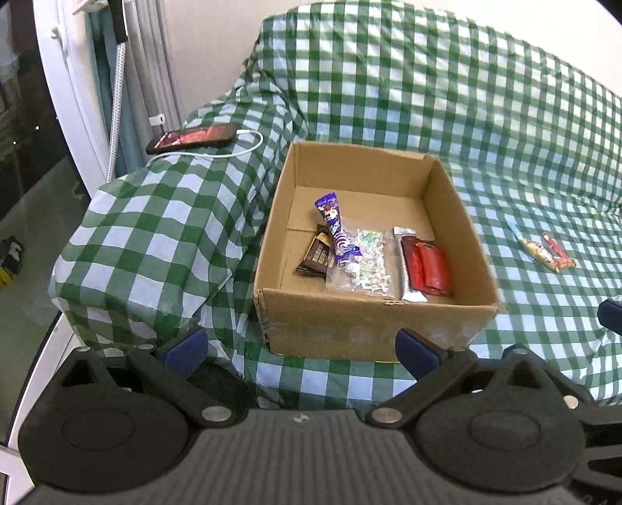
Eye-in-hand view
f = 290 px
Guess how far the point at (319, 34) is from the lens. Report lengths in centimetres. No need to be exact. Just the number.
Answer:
56
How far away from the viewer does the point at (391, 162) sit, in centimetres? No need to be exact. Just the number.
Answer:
50
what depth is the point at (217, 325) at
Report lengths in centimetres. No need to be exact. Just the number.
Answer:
35
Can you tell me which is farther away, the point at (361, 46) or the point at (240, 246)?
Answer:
point at (361, 46)
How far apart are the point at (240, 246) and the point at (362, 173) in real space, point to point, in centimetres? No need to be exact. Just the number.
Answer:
27
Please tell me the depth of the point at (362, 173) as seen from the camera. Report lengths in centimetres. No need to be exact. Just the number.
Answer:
53
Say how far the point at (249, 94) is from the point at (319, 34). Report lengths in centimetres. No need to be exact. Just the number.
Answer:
24
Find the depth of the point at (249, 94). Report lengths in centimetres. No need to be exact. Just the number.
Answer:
61
